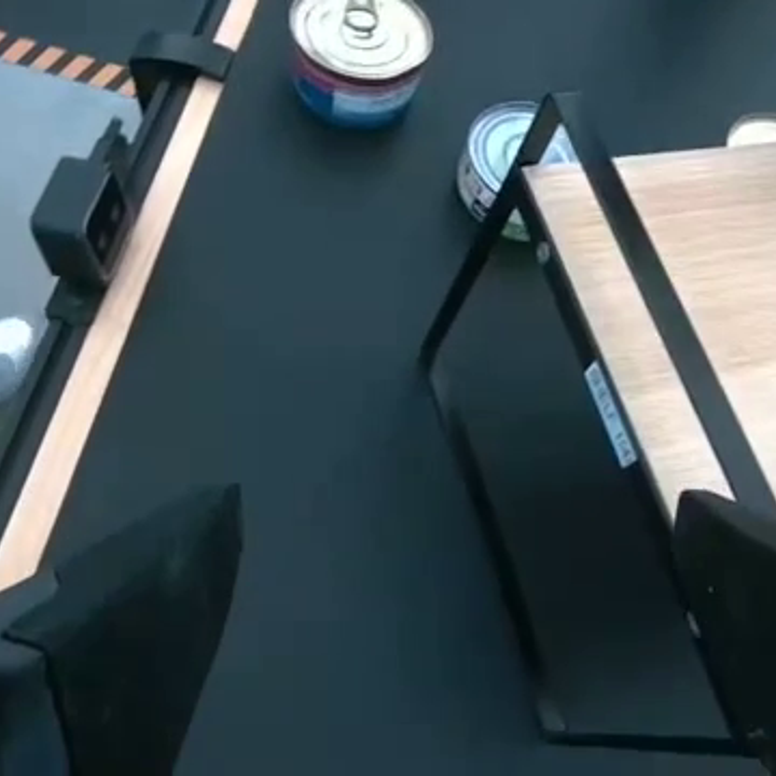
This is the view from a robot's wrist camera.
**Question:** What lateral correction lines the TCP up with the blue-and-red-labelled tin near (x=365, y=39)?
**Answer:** Left 0.032 metres

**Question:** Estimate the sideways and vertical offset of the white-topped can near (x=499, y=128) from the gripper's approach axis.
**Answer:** Right 0.049 metres and up 0.057 metres

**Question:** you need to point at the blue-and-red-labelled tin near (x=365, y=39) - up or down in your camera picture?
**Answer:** Up

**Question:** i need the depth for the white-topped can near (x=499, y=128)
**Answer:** ~0.421 metres

